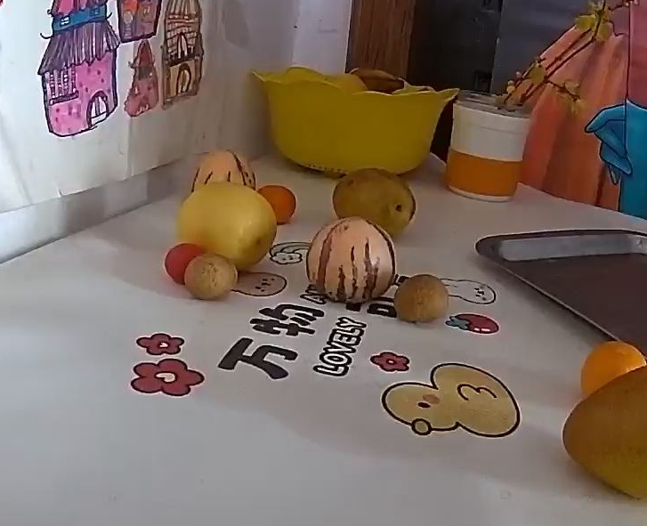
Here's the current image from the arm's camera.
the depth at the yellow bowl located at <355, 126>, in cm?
I'd say 63.5 cm.
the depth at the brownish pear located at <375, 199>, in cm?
I'd say 47.8 cm.
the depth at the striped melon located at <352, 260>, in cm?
I'd say 35.8 cm.
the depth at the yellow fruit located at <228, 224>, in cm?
I'd say 37.8 cm.
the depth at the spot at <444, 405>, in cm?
I'd say 27.7 cm.
